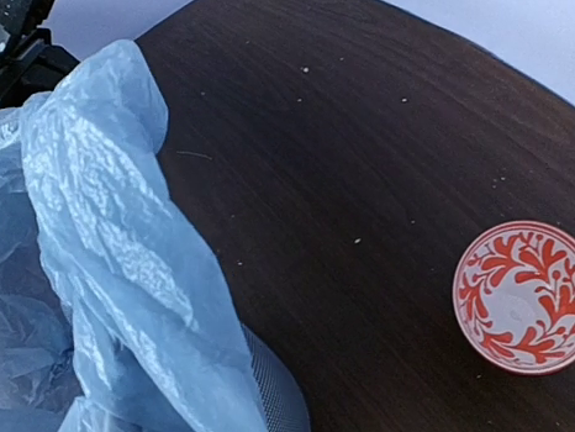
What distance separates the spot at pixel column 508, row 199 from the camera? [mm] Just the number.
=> 351
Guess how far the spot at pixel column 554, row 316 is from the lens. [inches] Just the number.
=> 10.7
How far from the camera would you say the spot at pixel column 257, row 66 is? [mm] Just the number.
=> 545
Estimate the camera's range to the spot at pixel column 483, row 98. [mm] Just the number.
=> 416
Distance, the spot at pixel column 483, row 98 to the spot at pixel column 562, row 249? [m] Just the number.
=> 0.215
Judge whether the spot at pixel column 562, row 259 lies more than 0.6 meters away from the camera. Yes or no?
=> no
